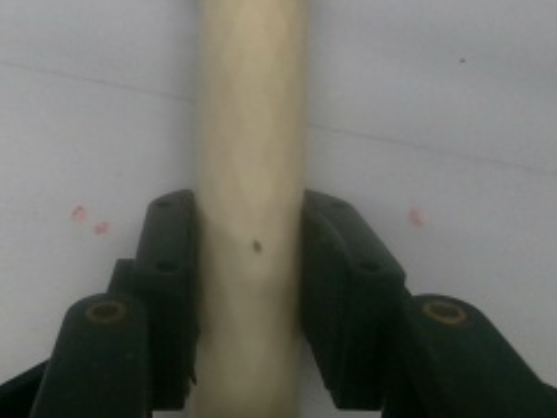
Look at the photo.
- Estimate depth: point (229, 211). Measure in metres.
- 0.086 metres
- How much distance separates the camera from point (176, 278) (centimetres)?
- 7.1 centimetres
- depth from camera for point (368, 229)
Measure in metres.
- 0.085 metres
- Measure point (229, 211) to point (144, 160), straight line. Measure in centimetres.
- 3.8 centimetres
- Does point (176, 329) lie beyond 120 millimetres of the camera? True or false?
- false
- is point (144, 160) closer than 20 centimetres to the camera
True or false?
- true
